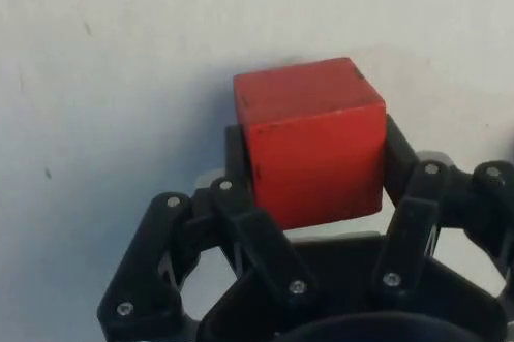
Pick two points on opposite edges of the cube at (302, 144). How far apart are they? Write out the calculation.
Actual span ≈ 4.6 cm
Opposite edges: (248, 154), (386, 131)
Span in the image = √((386 - 248)² + (154 - 131)²) = 140 px
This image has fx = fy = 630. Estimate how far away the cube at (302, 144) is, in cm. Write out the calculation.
Distance from the camera = focal length × actual span / span in the image = 630 × 4.6 / 140 = 20.7 cm
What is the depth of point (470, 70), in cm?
30.5
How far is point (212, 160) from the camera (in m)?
0.30
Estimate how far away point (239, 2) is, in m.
0.27
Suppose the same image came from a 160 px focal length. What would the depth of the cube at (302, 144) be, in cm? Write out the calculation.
Distance from the camera = focal length × actual span / span in the image = 160 × 4.6 / 140 = 5.3 cm
